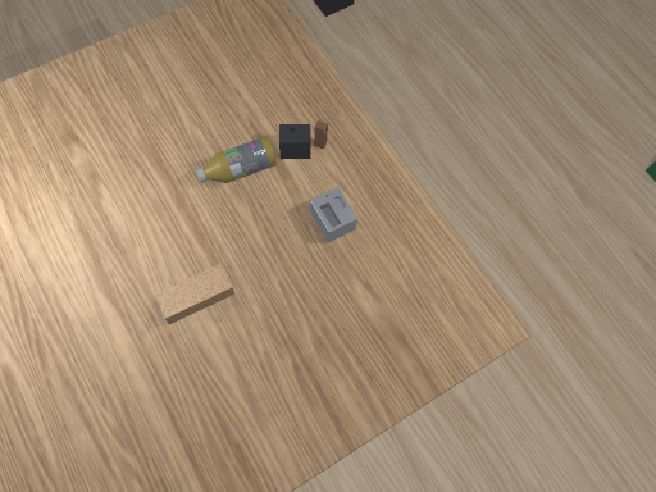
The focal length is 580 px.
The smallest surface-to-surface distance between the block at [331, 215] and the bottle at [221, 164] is 12.0 cm.
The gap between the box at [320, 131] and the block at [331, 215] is 12.4 cm.
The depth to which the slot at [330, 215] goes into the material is 2.0 cm.
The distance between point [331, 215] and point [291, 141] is 17.8 cm.
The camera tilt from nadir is 22°.
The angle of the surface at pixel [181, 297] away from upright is 59°.
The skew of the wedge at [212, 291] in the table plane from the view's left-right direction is 28°.
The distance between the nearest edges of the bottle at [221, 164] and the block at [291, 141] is 1.7 cm.
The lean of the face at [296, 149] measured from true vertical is 1°.
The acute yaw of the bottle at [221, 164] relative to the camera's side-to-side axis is 24°.
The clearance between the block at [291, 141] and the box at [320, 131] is 0.9 cm.
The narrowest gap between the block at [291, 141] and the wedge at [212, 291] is 26.8 cm.
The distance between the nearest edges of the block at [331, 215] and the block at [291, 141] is 11.2 cm.
